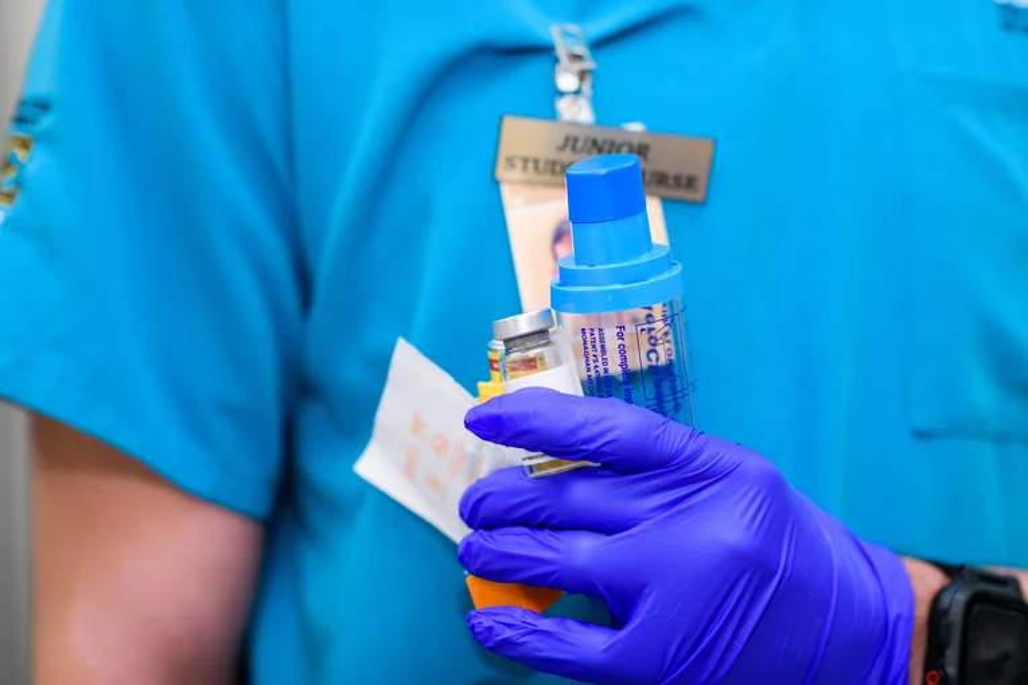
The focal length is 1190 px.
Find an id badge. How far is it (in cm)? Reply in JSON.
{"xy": [575, 143], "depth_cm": 44.0}
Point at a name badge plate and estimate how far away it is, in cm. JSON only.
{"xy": [576, 143], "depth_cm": 44.0}
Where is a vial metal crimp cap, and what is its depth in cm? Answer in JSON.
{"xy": [522, 325], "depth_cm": 36.2}
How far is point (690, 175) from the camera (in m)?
0.45
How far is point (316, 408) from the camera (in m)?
0.49
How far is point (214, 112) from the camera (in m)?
0.43
